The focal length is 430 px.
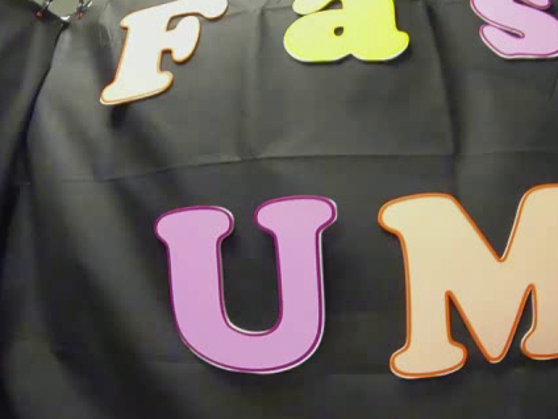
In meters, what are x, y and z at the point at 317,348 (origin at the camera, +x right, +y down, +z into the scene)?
(0.056, 0.226, 0.574)

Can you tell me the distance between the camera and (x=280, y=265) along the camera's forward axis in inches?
23.67

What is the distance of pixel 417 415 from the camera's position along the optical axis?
0.52 metres

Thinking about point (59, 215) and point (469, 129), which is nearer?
point (469, 129)

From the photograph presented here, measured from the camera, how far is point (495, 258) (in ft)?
1.74

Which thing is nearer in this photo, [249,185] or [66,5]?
[249,185]

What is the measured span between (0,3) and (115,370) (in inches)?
45.67

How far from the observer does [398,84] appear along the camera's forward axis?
2.207 feet

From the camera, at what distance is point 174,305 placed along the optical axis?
25.50 inches

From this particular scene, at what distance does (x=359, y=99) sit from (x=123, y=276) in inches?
20.99

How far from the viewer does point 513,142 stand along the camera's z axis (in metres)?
0.58

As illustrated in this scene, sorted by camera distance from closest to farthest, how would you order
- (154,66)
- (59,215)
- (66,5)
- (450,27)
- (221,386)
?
(221,386) → (450,27) → (59,215) → (154,66) → (66,5)

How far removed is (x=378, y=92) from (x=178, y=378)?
0.64 metres

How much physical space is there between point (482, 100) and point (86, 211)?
0.75 metres

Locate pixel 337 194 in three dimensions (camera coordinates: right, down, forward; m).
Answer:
(0.088, -0.027, 0.627)

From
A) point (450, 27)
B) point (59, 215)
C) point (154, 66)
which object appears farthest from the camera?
point (154, 66)

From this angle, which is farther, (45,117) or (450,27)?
(45,117)

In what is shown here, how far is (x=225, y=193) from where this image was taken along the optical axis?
2.230ft

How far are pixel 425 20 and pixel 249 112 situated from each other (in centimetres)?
40.1

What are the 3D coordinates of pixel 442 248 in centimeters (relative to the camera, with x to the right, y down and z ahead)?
(22.9, 5.8, 55.4)

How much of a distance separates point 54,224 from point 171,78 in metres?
0.42

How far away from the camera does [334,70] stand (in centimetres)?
71.6

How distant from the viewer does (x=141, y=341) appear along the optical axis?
65.7cm
